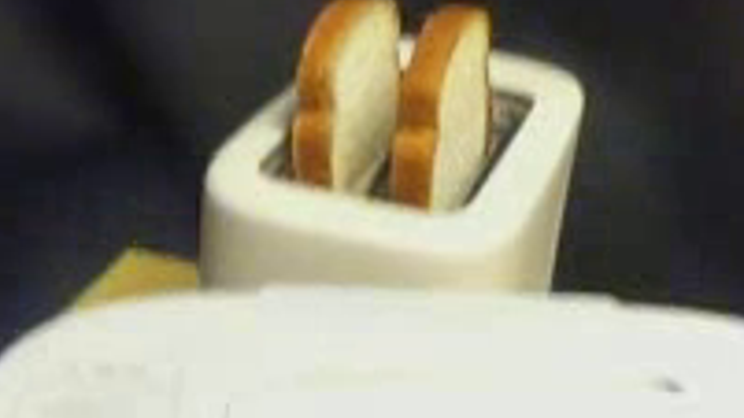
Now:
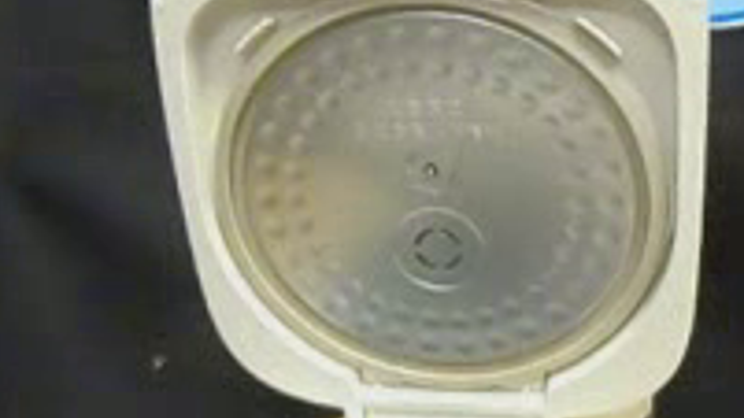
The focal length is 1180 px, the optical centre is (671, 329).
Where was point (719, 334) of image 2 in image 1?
[607, 153]
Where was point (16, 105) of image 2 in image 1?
out of view
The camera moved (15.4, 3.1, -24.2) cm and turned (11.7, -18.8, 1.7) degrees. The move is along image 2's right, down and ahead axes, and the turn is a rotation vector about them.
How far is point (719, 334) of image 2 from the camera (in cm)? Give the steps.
Match in image 1: (607, 153)
Lens distortion: too large to triangulate
Estimated depth ≈ 89.0 cm
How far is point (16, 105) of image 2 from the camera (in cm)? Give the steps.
Match in image 1: out of view, so can't triangulate
Estimated depth ≈ 93.3 cm
